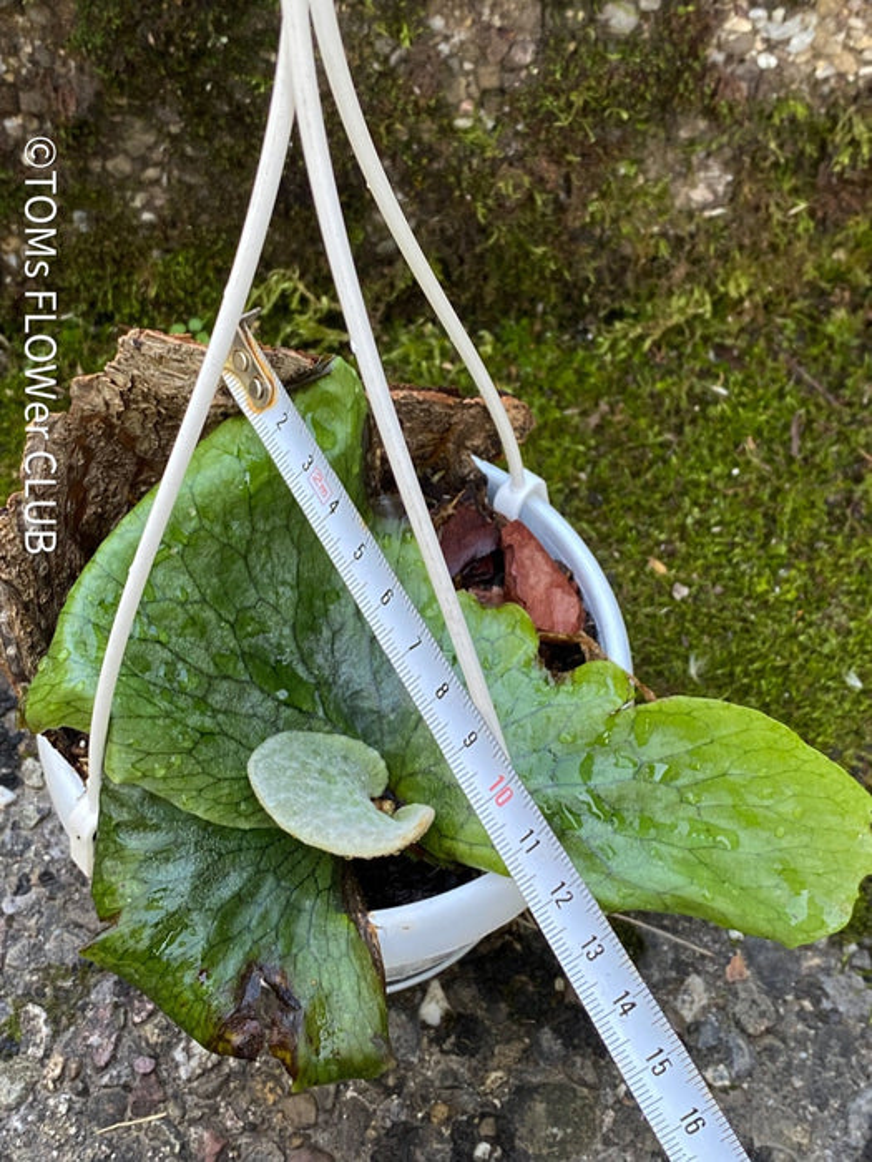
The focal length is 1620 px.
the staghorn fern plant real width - 6.2 in
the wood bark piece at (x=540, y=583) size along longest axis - 1.0 in
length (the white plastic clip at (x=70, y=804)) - 1.0 in
